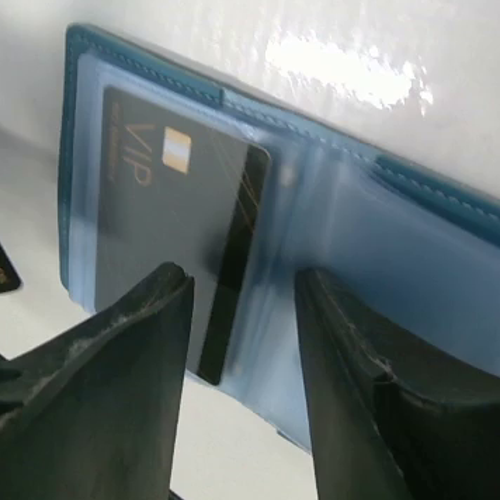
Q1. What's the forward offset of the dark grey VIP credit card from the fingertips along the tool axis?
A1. 2.1 centimeters

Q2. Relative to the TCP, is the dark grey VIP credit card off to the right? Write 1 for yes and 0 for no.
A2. 0

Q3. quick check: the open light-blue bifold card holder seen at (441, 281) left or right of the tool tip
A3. Right

